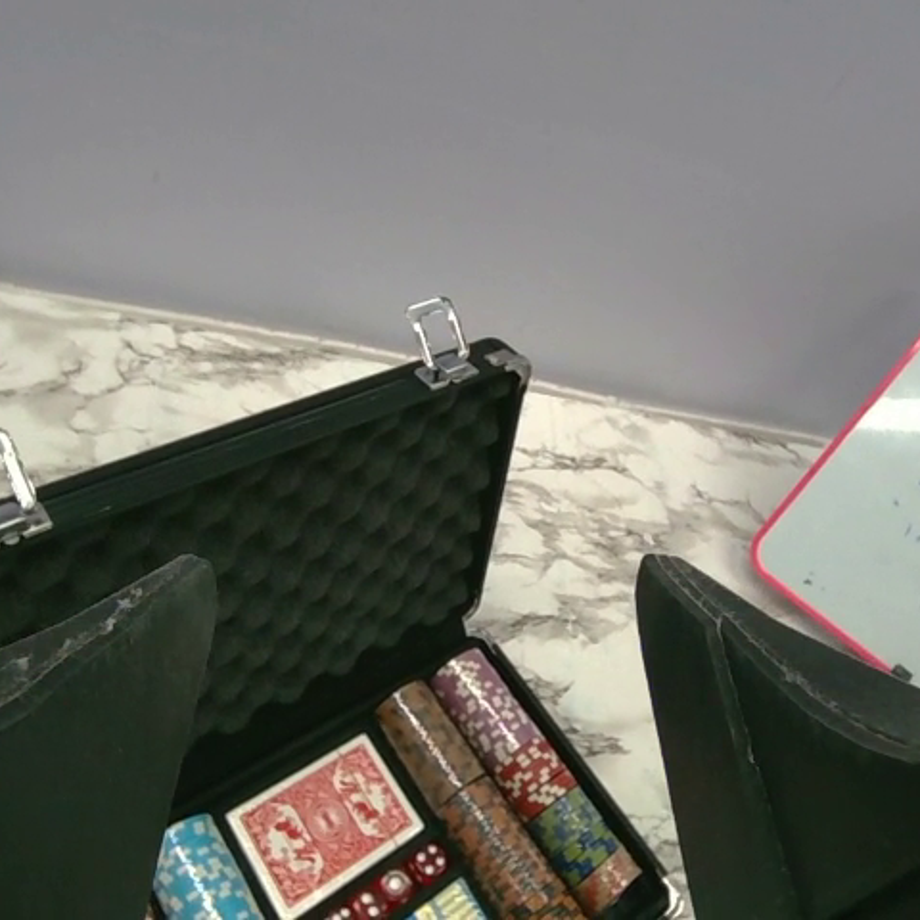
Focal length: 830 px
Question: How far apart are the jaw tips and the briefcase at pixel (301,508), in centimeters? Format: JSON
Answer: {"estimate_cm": 25.4}

